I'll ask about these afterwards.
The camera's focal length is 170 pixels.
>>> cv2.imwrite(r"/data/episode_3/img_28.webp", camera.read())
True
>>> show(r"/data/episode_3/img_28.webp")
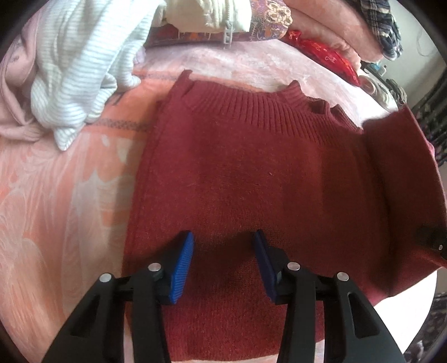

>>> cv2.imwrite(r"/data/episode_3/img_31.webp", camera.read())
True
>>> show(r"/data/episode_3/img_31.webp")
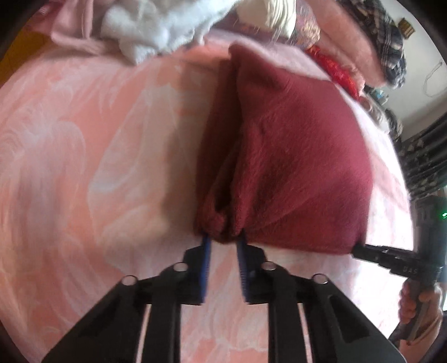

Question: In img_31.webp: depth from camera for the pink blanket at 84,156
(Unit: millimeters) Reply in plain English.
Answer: Its depth is about 119 mm.

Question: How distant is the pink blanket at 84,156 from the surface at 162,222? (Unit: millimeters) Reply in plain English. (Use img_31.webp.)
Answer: That's roughly 100 mm.

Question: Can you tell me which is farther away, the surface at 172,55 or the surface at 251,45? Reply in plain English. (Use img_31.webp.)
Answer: I'd go with the surface at 251,45.

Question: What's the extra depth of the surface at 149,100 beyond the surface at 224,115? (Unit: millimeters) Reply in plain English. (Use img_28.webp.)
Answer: The gap is 30 mm.

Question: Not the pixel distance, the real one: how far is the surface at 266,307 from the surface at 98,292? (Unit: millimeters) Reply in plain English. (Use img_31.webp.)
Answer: Best guess: 148 mm.

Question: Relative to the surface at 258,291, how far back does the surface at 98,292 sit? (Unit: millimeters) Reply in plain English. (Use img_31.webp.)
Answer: The surface at 98,292 is 22 mm farther back.

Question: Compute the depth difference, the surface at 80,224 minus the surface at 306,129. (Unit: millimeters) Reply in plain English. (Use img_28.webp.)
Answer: My estimate is -48 mm.

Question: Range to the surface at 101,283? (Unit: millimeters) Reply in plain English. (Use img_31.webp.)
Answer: About 94 mm from the camera.

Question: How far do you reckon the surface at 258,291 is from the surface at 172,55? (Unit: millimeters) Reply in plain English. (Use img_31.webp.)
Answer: Around 311 mm, point to point.

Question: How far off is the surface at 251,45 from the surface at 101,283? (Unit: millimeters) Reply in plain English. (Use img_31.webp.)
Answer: Around 475 mm, point to point.

